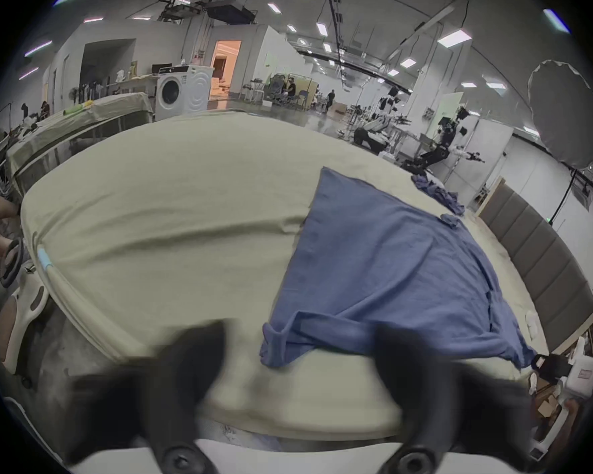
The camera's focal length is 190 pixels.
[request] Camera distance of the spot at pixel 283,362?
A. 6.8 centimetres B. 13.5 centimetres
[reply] B. 13.5 centimetres
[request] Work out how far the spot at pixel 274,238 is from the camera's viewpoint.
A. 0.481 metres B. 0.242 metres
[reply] B. 0.242 metres
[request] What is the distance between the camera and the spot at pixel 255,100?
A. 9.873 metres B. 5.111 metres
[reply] B. 5.111 metres
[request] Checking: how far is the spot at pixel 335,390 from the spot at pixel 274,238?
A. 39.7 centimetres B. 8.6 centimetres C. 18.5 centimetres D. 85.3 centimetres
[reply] C. 18.5 centimetres
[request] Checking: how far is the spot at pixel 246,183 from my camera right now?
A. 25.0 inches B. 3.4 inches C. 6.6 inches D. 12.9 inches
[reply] D. 12.9 inches
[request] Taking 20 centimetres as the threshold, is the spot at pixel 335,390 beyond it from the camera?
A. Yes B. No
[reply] B. No
